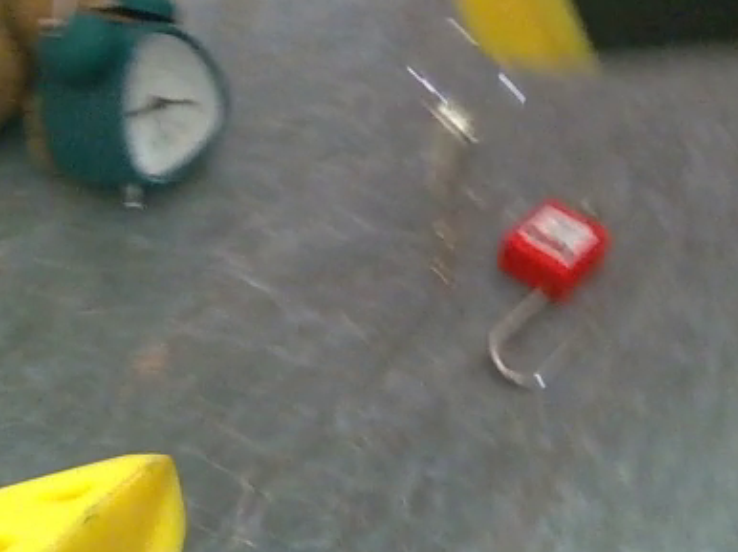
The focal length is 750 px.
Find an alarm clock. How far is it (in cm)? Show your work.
Position in the image: (130, 90)
Opposite edges: (54, 3), (183, 179)
Span in the image = sqrt((183 - 54)**2 + (179 - 3)**2) = 218 px
Physical span ~ 10.3 cm
Depth = focal length * physical span / span in the image = 750 * 10.3 / 218 = 35.4 cm
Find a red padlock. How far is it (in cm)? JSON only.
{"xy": [555, 247], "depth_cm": 37.6}
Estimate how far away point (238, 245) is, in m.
0.377
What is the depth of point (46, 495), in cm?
7.9
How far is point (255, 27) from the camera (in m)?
0.569
